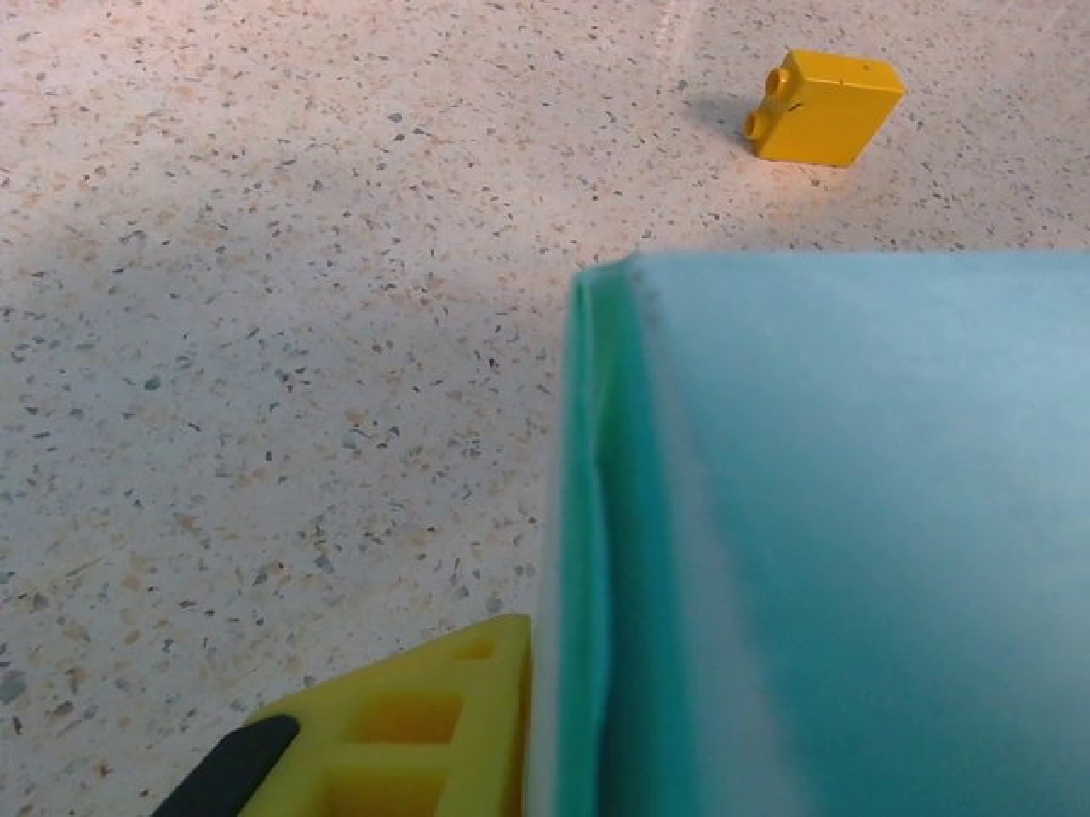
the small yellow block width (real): 1.7 inches
